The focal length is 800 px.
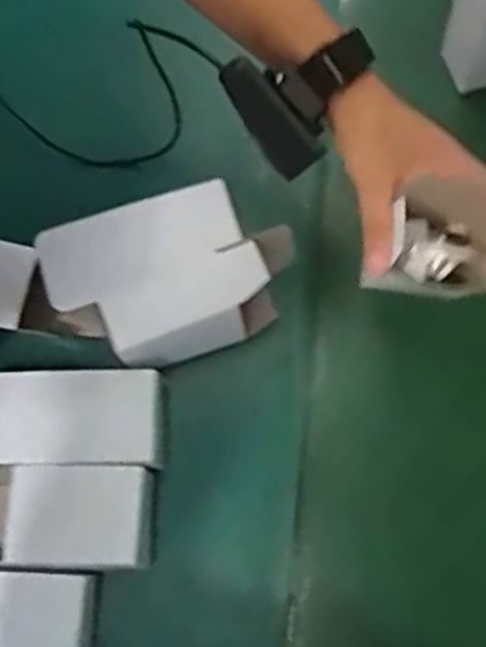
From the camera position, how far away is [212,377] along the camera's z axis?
0.606 metres

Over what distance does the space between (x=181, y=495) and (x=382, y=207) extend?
257 millimetres

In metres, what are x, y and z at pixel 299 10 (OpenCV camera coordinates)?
(0.032, -0.175, 0.444)

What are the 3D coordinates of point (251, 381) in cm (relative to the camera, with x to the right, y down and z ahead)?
(0.7, 4.4, 60.5)

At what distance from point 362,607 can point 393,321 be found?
205mm

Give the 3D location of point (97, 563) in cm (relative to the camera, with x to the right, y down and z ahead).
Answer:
(-9.4, 15.6, 53.8)

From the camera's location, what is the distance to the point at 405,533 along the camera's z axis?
22.50 inches

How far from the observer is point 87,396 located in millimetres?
572

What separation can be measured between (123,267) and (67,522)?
178 millimetres

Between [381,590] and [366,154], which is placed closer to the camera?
[366,154]

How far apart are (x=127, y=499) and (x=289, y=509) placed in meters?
0.114

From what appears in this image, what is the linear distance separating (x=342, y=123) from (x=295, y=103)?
32 mm

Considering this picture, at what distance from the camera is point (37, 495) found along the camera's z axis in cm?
55.2

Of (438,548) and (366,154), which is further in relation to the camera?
(438,548)

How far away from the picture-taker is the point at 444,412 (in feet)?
1.938

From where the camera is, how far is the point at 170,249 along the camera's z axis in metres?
0.577

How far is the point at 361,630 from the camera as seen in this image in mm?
549

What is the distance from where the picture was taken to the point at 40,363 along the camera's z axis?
58.4cm

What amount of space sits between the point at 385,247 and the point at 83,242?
24.0 cm

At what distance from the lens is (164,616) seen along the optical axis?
56.8 cm
